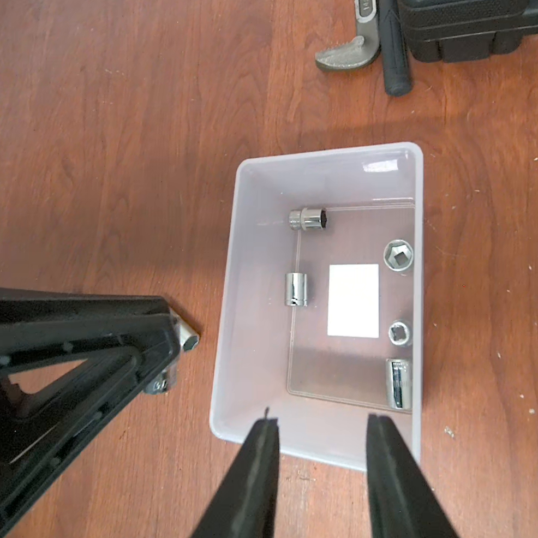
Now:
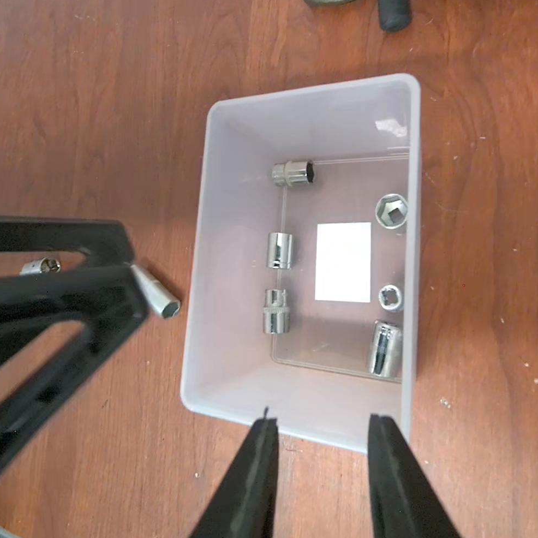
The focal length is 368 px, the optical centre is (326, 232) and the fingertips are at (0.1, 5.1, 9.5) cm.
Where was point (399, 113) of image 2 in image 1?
[405, 170]
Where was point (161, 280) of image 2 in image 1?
[181, 315]
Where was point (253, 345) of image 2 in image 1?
[270, 377]
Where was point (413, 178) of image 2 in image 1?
[418, 226]
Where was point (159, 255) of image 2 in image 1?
[180, 291]
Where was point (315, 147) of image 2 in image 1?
[328, 196]
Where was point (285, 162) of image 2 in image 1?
[301, 209]
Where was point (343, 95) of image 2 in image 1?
[355, 157]
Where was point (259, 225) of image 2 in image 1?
[275, 265]
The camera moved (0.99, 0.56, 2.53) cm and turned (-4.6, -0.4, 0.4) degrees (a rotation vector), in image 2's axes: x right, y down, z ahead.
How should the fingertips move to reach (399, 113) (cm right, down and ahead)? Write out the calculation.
In image 1: (405, 170)
Lens distortion: small
Corrected for the turn = (405, 170) rotated by (4.6, 0.4, -0.4) degrees = (409, 138)
Parallax in y = 138 - 113 = 25 px
Pixels from centre = 138 - 232 = -94 px
Depth = (focal length * move down - pixels from centre * move ahead) / parallax = (368 * 0.56 - (-94) * 2.53) / 25 = (206.08 - (-237.82)) / 25 = 443.9 / 25 = 17.8 cm
Right of the camera: about 3.5 cm
Down from the camera: about -5.4 cm
Offset = (right, down, depth) - fingertips = (3.5, -5.4, 17.8) - (0.1, 5.1, 9.5) = (3.4, -10.5, 8.3) cm
Between the fingers? no
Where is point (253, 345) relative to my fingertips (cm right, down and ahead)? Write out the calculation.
In image 1: (270, 377)
Lens distortion: small
Corrected for the turn = (270, 377) rotated by (4.6, 0.4, -0.4) degrees = (275, 344)
Parallax in x = 275 - 253 = 22 px
Pixels from centre = 275 - 326 = -51 px
Depth = (focal length * move right - pixels from centre * move ahead) / parallax = (368 * 0.99 - (-51) * 2.53) / 22 = (364.32 - (-129.03)) / 22 = 493.35 / 22 = 22.4 cm
Right of the camera: about -4.4 cm
Down from the camera: about 6.4 cm
Offset = (right, down, depth) - fingertips = (-4.4, 6.4, 22.4) - (0.1, 5.1, 9.5) = (-4.5, 1.3, 12.9) cm
Between the fingers? no
